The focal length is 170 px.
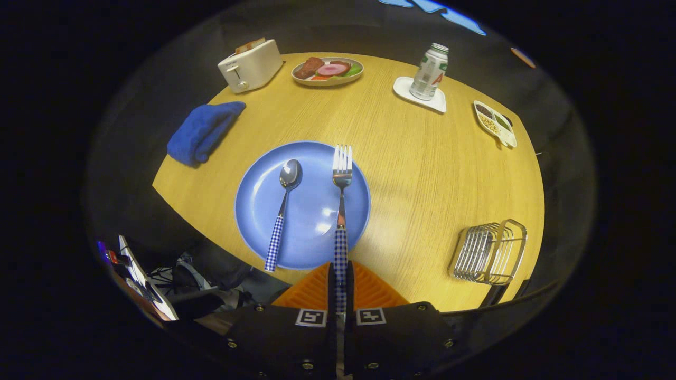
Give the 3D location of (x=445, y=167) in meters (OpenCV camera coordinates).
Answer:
(0.188, -0.063, 0.271)

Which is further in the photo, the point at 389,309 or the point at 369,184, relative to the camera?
the point at 369,184

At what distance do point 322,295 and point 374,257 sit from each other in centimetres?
16.2

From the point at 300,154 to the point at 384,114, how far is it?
0.20m

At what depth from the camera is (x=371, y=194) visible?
0.26 m

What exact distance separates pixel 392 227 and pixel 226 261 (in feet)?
1.98

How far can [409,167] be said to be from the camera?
27.2 cm

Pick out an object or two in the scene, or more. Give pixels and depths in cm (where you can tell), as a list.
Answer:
- matching fork (342, 211)
- blue plate (311, 211): 25.0 cm
- folded blue cloth (203, 132): 25.0 cm
- wire cutlery holder (488, 253)
- white coaster (434, 103): 31.8 cm
- small divided dish (494, 122)

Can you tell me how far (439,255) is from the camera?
22.9 cm

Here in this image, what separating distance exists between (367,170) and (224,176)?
26.8 centimetres

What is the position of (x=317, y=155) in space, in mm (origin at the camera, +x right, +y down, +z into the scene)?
(-39, -75, 268)

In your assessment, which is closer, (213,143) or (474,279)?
(474,279)

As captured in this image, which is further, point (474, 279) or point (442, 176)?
point (442, 176)

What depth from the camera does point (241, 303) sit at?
0.70 metres

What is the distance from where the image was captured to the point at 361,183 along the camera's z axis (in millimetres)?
241

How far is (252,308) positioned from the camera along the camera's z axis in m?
0.06

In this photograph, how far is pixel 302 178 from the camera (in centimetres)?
26.3

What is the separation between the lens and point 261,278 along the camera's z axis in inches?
33.42
